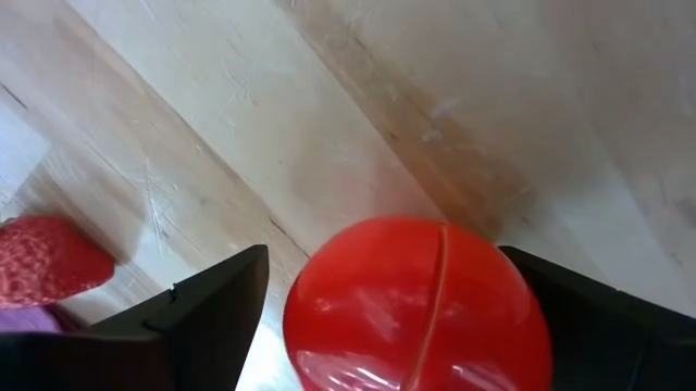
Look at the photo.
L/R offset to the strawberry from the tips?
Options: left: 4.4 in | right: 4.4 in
left: 4.4 in
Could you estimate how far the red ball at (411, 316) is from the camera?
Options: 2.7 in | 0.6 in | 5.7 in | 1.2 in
2.7 in
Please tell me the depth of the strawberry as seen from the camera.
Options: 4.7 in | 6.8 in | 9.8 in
4.7 in
